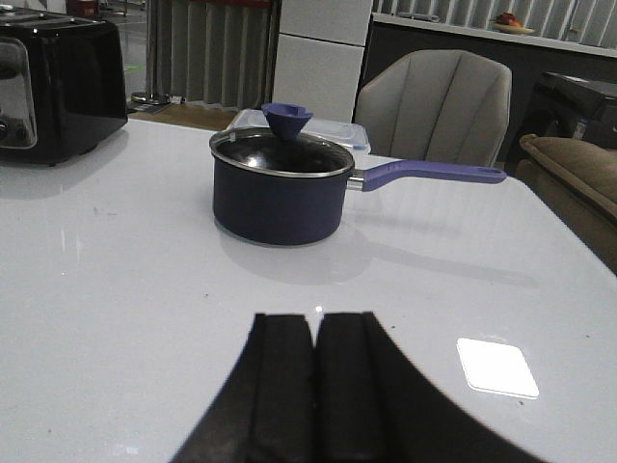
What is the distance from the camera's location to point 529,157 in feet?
5.322

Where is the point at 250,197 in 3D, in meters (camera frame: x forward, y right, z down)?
(0.509, -0.059, -0.025)

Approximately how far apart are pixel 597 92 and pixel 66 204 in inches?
70.05

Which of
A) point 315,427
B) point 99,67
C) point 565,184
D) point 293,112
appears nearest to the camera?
point 315,427

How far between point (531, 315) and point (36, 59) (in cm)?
62.9

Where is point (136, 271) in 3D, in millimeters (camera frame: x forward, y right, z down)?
(454, -161, 49)

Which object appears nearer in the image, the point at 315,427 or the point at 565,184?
the point at 315,427

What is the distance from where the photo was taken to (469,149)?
1.451m

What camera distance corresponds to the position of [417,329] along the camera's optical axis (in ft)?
1.415

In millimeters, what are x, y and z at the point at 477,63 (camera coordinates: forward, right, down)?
(1488, 536, -488)

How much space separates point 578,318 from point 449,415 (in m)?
0.483

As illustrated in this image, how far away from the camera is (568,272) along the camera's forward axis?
0.575 m

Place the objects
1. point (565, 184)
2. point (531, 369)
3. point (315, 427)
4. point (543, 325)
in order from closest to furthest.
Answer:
1. point (315, 427)
2. point (531, 369)
3. point (543, 325)
4. point (565, 184)

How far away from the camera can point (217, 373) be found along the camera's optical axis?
1.149 ft

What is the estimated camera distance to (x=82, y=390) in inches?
12.67

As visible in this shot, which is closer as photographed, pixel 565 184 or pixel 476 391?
pixel 476 391

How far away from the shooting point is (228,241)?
529mm

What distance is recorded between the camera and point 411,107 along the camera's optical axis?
61.51 inches

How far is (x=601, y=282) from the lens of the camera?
1.846 ft

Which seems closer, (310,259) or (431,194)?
(310,259)

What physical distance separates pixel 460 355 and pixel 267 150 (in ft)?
0.988

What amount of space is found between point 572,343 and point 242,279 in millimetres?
314

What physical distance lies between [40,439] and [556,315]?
459 mm
